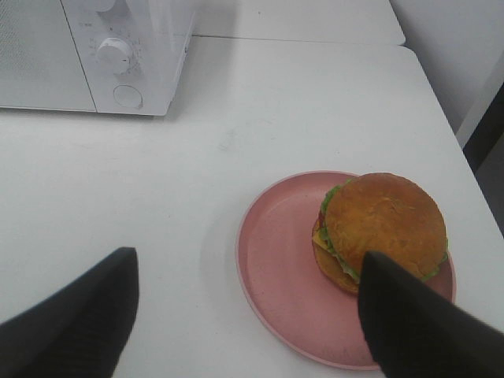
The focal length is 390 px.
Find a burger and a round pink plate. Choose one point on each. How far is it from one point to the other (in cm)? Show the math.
Burger: at (386, 221), depth ≈ 31.4 cm
Round pink plate: at (276, 267), depth ≈ 38.8 cm
Difference in the image plane ≈ 9.8 cm
Depth difference = 38.8 − 31.4 = 7.4 cm
Distance = √(difference in the image plane² + depth difference²) = √(9.8² + 7.4²) = 12.3 cm
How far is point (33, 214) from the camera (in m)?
0.434
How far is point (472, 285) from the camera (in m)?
0.389
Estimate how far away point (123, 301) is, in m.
0.104
